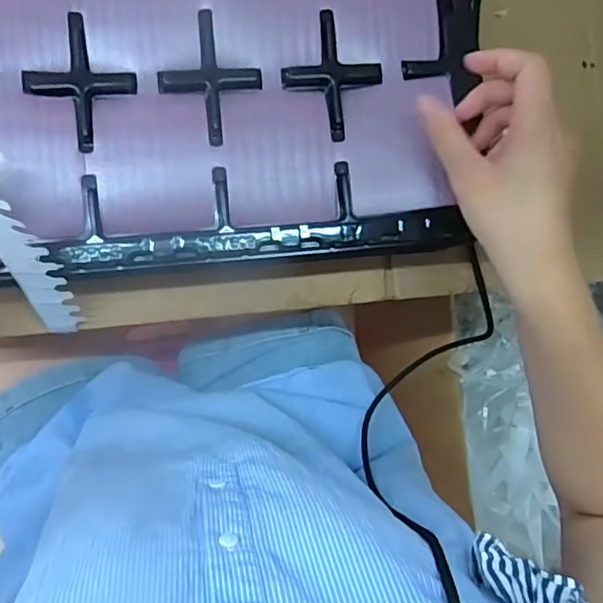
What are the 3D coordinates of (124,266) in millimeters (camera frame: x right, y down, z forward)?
(-115, -23, 350)

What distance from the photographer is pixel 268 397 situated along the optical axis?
0.53m

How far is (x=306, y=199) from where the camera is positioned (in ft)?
1.20

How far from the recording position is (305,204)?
366mm

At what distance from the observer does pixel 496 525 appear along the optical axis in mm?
764

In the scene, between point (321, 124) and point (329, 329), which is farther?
point (329, 329)

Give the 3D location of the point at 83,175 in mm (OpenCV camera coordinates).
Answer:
(-138, -80, 340)

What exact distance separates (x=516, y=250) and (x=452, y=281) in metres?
0.14

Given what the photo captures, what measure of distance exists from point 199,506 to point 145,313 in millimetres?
166

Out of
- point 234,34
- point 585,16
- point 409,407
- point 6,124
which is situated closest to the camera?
point 6,124

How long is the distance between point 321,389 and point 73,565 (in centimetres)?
30.1

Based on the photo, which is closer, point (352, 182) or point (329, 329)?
point (352, 182)

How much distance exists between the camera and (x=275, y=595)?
258 millimetres

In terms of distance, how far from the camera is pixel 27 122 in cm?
32.9

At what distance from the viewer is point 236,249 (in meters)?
0.36

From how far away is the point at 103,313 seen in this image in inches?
16.50

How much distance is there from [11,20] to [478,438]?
713 mm

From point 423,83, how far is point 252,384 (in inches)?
12.57

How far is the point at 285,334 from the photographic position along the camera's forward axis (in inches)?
21.75

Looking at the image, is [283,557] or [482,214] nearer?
[283,557]

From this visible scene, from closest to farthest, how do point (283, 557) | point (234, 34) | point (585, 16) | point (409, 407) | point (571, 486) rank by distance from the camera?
point (283, 557)
point (234, 34)
point (571, 486)
point (585, 16)
point (409, 407)

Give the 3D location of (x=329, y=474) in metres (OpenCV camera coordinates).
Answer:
(0.017, 0.113, 0.364)

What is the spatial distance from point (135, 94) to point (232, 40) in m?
0.07
